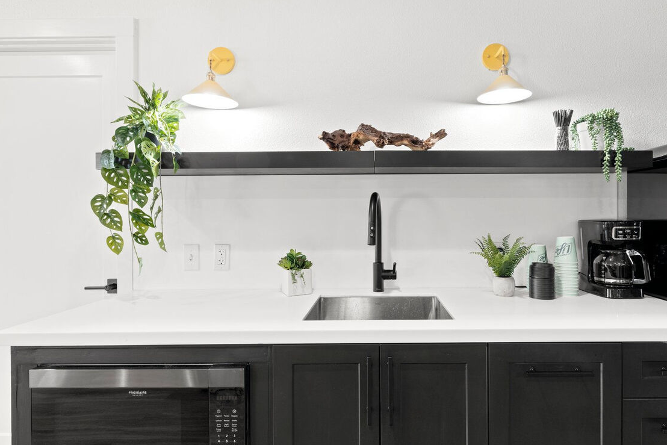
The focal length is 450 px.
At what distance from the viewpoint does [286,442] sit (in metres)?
1.32

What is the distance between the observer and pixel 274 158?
1699mm

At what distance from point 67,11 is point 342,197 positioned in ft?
4.81

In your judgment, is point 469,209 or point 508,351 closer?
point 508,351

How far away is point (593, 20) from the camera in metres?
1.91

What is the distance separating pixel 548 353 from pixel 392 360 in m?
0.45

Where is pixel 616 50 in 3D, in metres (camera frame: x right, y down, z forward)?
(1.27, -0.77, 1.90)

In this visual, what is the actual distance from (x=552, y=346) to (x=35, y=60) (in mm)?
2451

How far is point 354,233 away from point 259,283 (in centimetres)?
48

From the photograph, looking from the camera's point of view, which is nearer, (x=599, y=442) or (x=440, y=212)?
(x=599, y=442)

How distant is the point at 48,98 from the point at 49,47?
0.74ft

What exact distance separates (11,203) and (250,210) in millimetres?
1105

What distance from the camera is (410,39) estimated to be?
6.50 feet

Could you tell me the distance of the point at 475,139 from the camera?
195cm

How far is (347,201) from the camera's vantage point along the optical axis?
6.59ft

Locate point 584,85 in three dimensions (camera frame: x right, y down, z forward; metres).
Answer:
(1.13, -0.61, 1.91)

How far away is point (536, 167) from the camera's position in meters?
1.64

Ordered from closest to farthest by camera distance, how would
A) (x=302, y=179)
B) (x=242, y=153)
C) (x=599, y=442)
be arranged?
(x=599, y=442) < (x=242, y=153) < (x=302, y=179)

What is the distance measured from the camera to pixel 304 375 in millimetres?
1323

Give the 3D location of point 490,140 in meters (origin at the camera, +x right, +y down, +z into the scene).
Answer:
(0.71, -0.37, 1.95)

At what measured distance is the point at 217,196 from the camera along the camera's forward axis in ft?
6.75

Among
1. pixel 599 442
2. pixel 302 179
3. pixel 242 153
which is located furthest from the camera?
pixel 302 179
